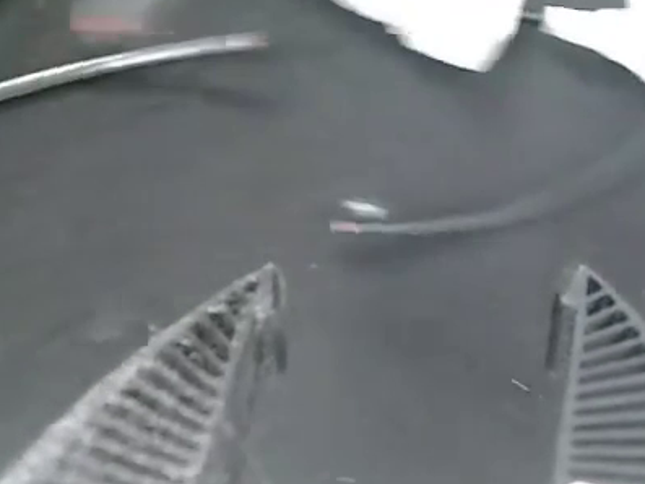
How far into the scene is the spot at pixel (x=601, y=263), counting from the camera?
~22.4 centimetres.
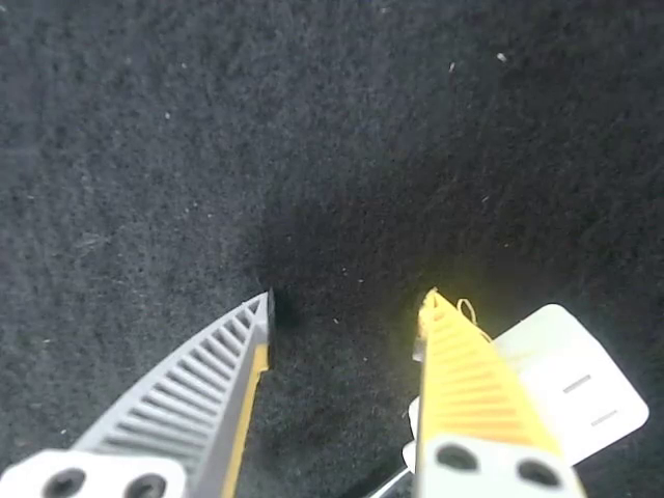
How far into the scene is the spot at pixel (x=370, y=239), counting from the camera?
~12.4 centimetres.
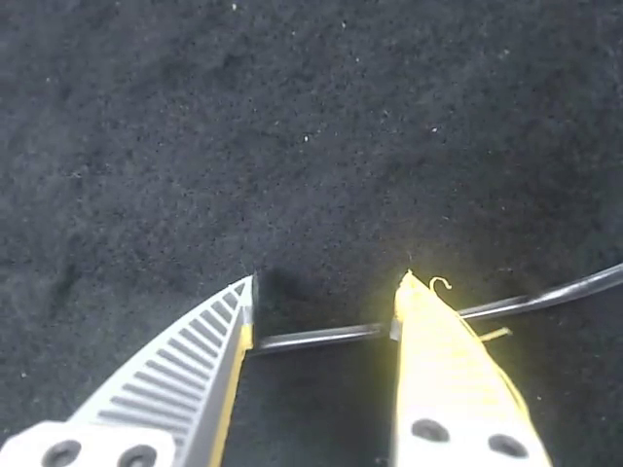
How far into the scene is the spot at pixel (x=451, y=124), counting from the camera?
~11.8 centimetres.
